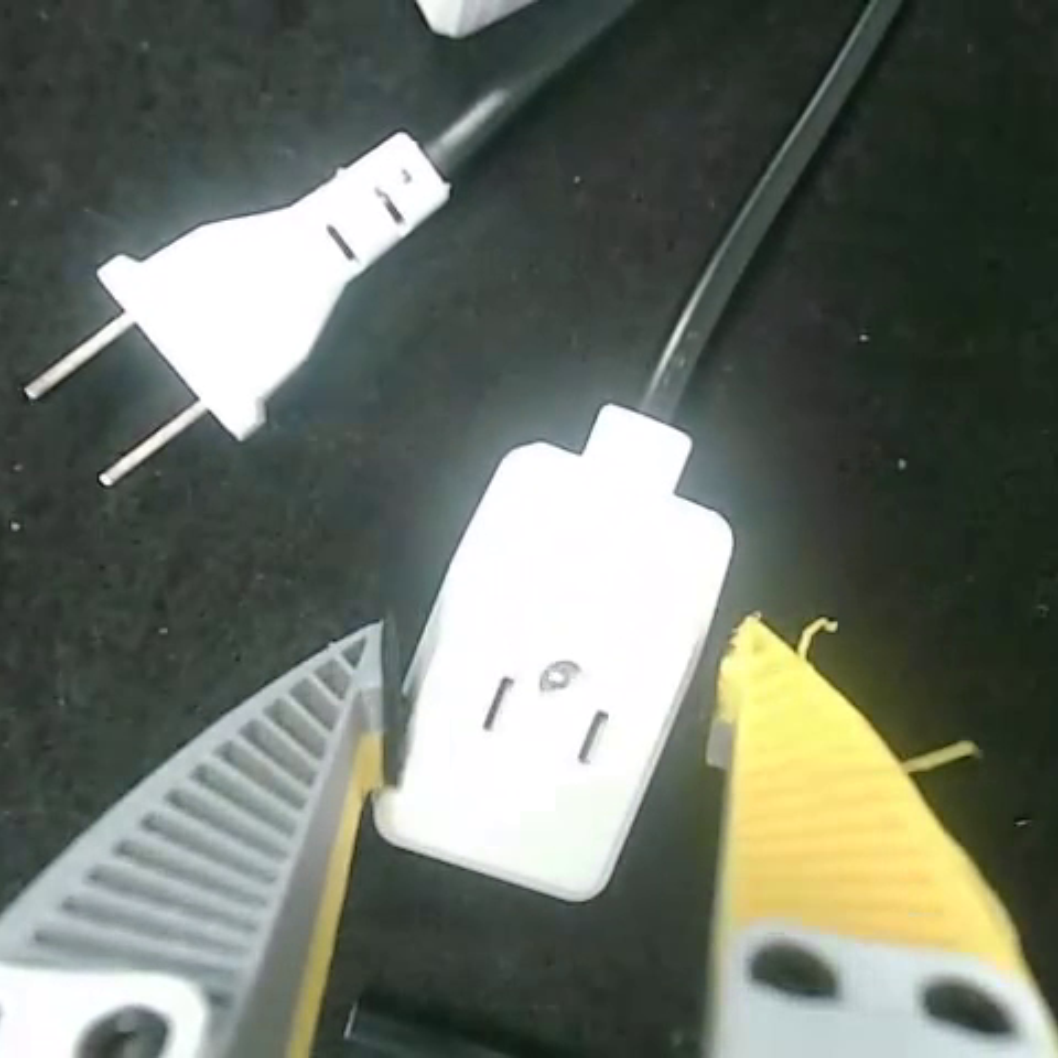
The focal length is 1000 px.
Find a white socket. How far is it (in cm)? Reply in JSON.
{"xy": [576, 554], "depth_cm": 12.0}
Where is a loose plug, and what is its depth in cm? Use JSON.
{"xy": [258, 274], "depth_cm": 11.8}
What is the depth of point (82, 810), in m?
0.135
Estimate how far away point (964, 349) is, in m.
0.140
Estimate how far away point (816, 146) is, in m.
0.135
